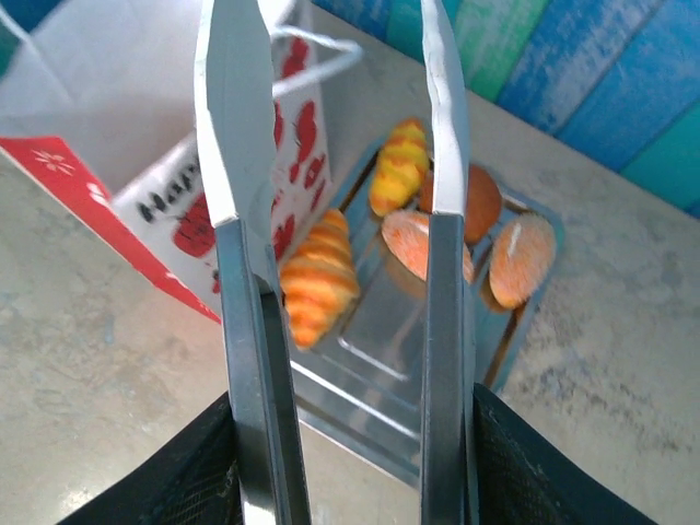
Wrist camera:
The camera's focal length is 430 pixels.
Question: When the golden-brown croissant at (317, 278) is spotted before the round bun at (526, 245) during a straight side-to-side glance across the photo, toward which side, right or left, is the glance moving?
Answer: right

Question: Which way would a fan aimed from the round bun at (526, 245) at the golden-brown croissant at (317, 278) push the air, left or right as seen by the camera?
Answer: left

